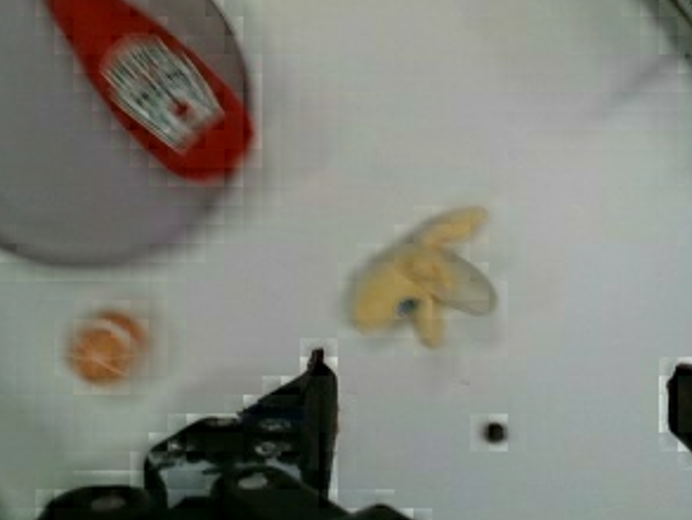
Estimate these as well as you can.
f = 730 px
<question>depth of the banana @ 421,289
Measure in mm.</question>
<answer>About 550 mm.</answer>
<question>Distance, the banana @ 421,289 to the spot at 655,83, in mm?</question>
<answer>237 mm or so.</answer>
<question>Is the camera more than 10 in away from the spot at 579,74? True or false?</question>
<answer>true</answer>
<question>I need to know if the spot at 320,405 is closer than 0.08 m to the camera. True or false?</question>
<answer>false</answer>
